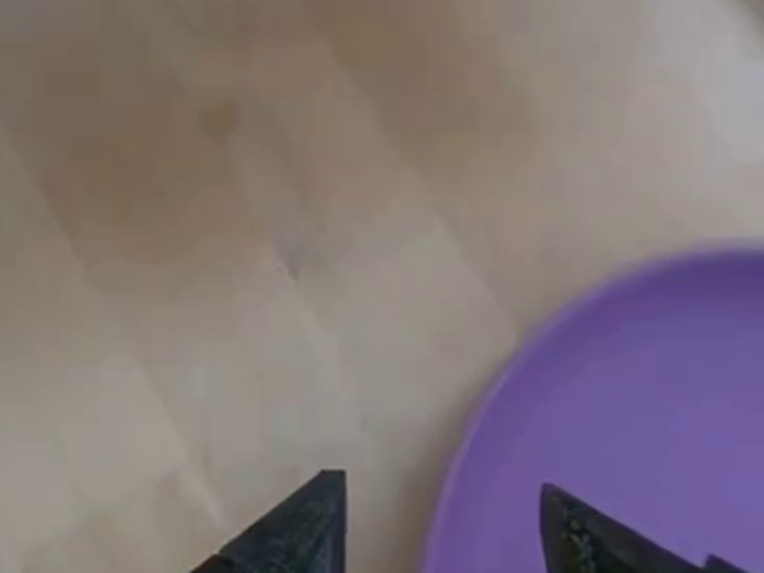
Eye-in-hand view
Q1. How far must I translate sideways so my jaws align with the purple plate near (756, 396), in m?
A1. 0.100 m to the right

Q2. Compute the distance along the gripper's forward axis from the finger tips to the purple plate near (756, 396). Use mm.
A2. 83 mm

